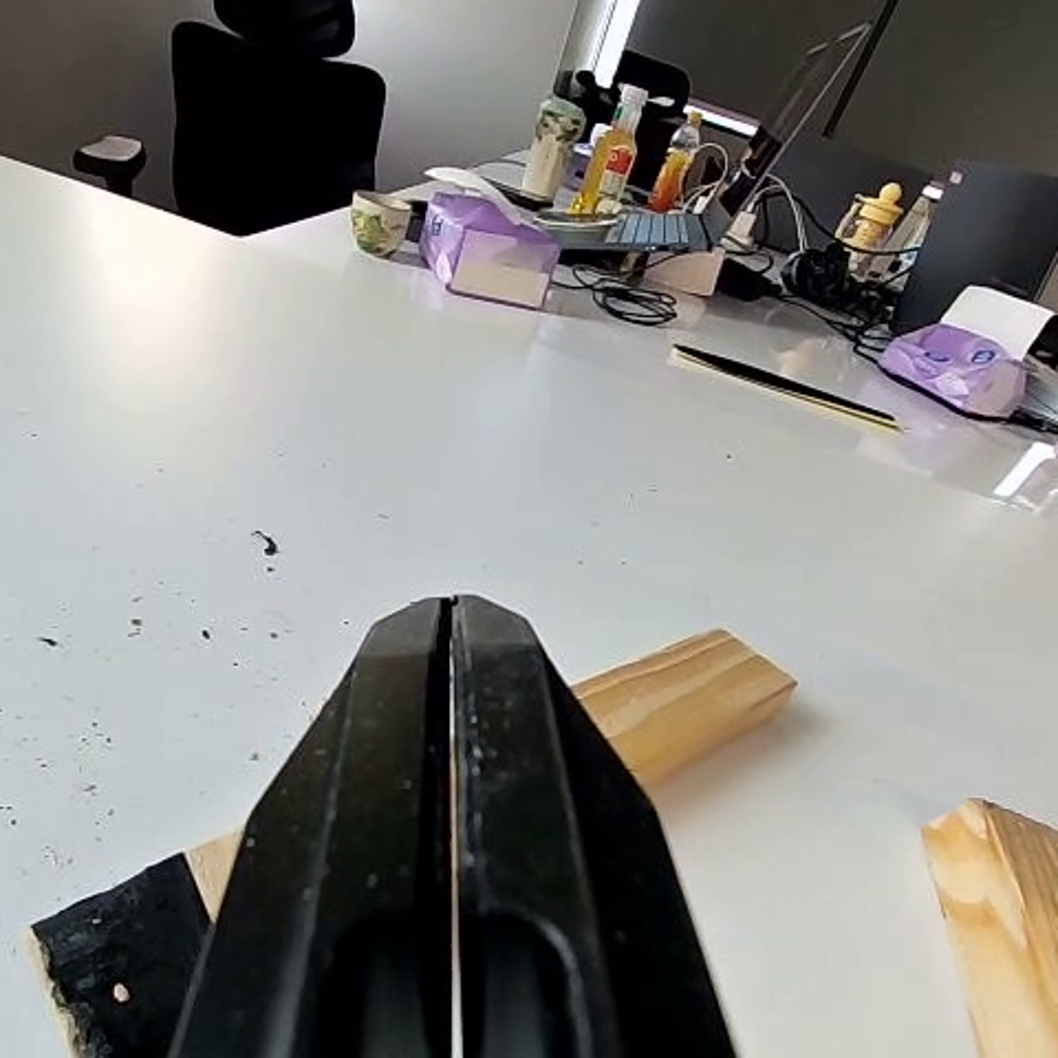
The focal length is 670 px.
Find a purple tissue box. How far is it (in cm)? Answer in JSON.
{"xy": [488, 247], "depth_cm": 57.9}
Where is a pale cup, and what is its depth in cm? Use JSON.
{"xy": [382, 221], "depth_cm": 60.2}
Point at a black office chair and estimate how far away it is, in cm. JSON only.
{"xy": [267, 100], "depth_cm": 146.1}
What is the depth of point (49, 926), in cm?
13.4
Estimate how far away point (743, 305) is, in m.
0.937
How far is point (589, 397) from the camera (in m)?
0.483
